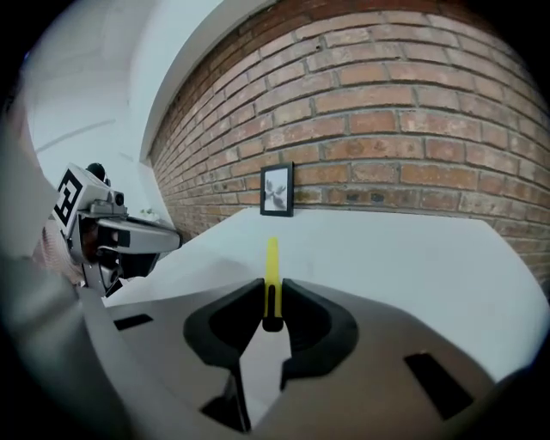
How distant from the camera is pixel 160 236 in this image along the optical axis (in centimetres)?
11.3

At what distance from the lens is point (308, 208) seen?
1.264 ft

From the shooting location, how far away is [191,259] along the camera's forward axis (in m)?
0.27

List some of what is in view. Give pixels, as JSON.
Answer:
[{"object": "knife", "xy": [271, 261]}]

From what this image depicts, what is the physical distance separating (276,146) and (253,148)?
87 mm

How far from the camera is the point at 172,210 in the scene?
1219 mm

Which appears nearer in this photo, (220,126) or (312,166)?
(312,166)

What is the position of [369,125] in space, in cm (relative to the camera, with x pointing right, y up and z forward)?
(20.5, 20.3, 21.2)

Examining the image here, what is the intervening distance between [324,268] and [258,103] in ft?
1.51

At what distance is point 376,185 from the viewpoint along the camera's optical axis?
258mm

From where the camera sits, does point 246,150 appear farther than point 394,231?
Yes

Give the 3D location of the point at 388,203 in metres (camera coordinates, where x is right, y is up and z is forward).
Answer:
(0.275, 0.037, 0.257)

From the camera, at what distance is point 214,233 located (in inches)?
14.41

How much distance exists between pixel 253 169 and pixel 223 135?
0.20 meters

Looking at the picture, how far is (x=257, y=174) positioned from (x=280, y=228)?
22.4 centimetres

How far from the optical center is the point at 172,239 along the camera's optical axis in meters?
0.13

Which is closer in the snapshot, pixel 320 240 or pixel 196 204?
pixel 320 240

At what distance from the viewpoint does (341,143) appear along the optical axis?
0.26 metres
